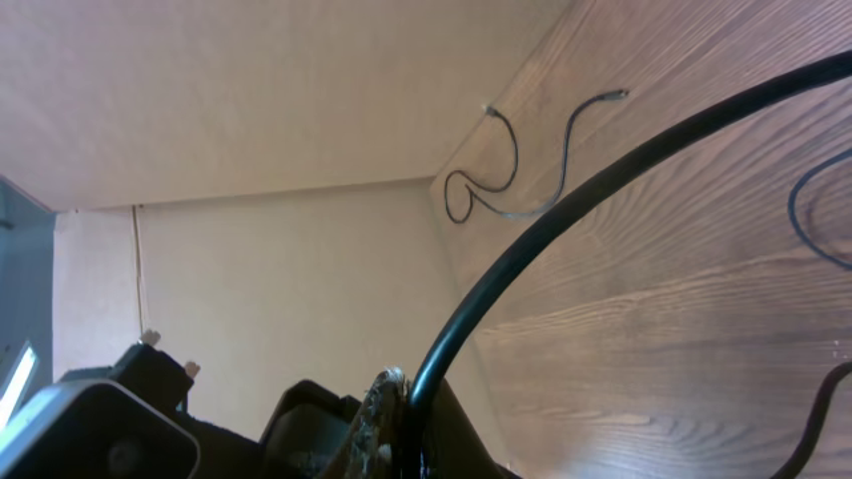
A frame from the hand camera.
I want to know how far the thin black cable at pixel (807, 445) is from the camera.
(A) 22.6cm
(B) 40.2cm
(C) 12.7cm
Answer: B
